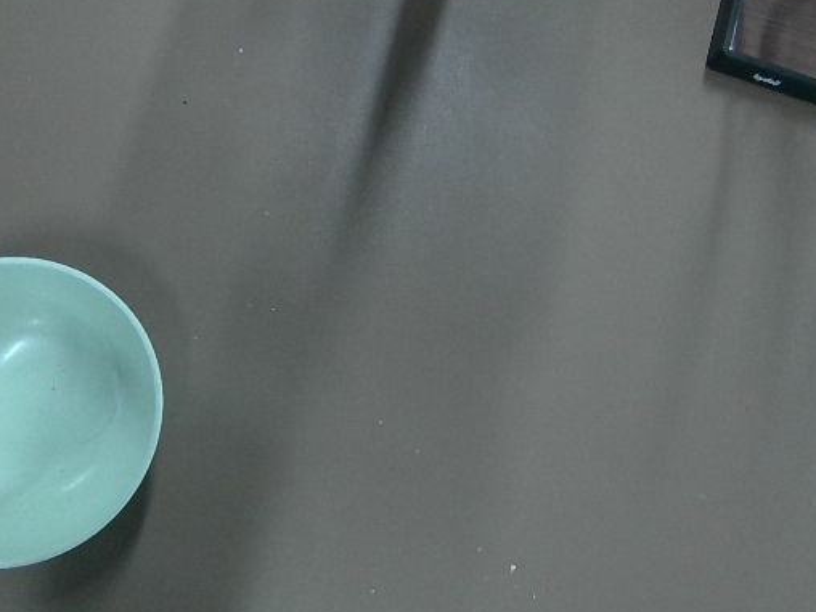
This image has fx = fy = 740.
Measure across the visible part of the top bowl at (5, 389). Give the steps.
Actual size ≈ 13.4 cm
Edge pixels: (4, 259), (4, 566)
Size in the image = 566 − 259 = 307 px
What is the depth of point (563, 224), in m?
0.420
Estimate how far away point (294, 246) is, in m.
0.405
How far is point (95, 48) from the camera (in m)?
0.414
